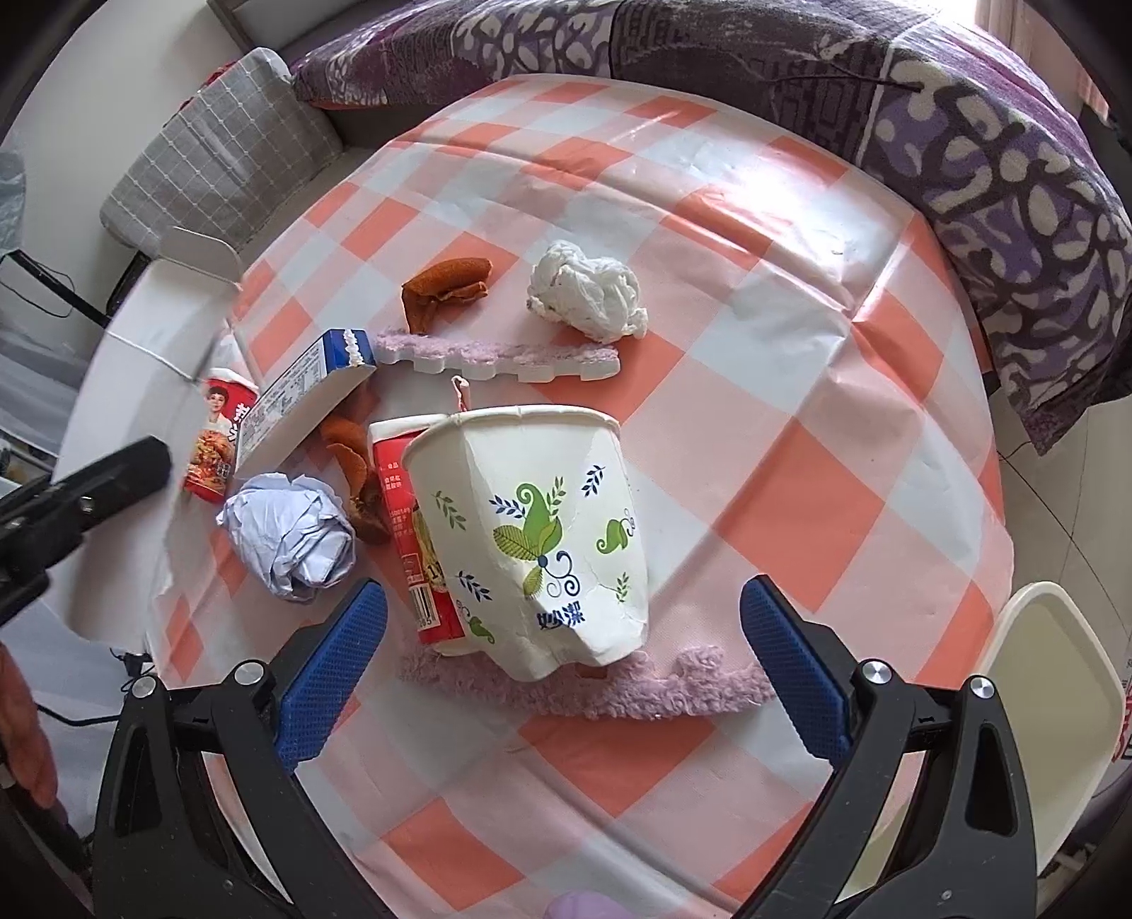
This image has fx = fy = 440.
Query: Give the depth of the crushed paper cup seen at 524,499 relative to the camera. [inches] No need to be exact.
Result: 5 in
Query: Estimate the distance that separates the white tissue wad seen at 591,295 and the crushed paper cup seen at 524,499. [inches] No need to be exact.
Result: 4 in
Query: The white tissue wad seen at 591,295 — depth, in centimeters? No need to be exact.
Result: 17 cm
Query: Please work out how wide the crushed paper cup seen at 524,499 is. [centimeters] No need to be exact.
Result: 7 cm
